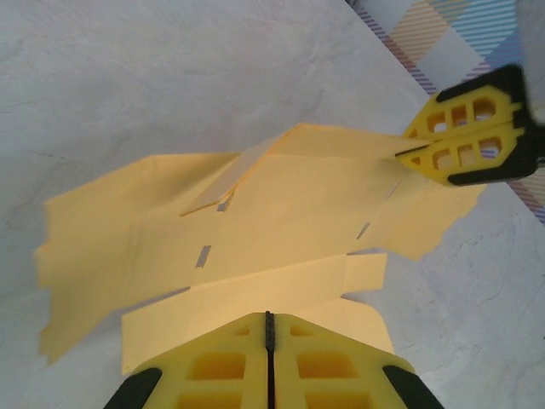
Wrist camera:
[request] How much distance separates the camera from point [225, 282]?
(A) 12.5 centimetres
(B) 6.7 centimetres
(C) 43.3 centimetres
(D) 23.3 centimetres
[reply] D
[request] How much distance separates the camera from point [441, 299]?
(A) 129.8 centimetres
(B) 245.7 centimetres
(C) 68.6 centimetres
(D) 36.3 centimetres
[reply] D
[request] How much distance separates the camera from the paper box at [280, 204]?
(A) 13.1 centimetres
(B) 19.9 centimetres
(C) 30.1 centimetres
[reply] B
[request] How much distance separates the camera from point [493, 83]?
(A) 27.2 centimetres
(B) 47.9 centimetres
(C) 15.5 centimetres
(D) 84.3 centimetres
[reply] C
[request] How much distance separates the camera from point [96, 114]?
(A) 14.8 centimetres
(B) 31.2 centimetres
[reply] B
